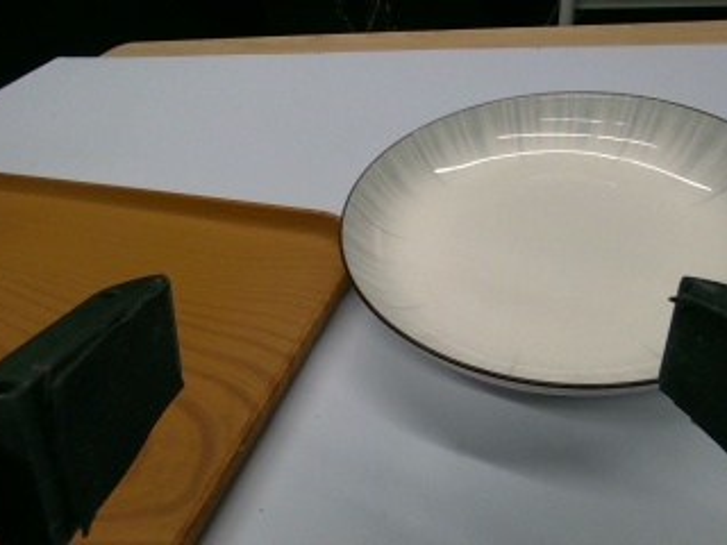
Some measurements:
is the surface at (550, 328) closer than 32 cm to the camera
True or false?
true

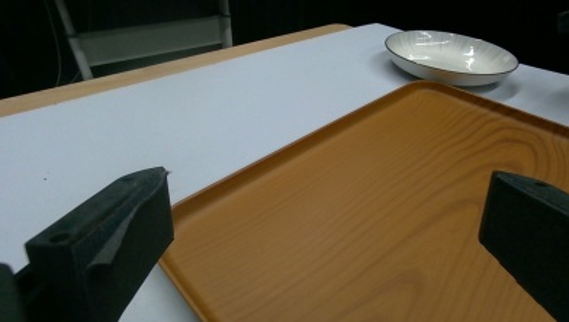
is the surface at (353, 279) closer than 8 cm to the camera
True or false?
false

